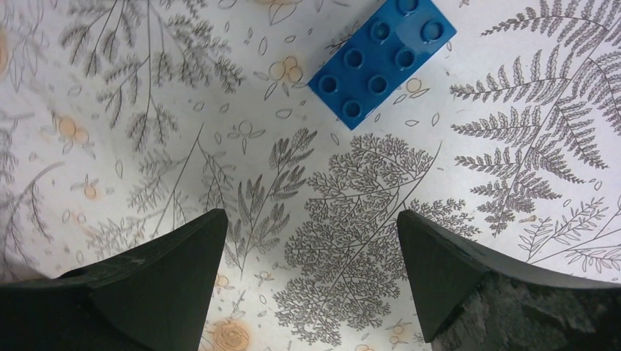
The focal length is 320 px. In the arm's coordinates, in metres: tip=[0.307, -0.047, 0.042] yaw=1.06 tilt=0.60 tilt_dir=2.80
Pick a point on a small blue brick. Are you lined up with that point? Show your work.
Small blue brick: at (406, 31)
Going straight down, the gripper lands at: (320, 190)
Offset right in the picture ≈ 0.041 m
Offset up in the picture ≈ 0.083 m
Picture right, in the arm's axes = (cos(yaw), sin(yaw)) = (cos(1.06), sin(1.06)) = (0.489, 0.872)
Picture up, in the arm's axes = (-sin(yaw), cos(yaw)) = (-0.872, 0.489)
Move = offset right × picture right + offset up × picture up = 0.041 × (0.489, 0.872) + 0.083 × (-0.872, 0.489) = (-0.052, 0.076) m
New position = tip + move = (0.307, -0.047) + (-0.052, 0.076) = (0.255, 0.029) m
Length of the move = √((-0.052)² + 0.076²) = 0.092 m
Lined up (within 0.02 m)? 0.092 ≥ 0.02, so no
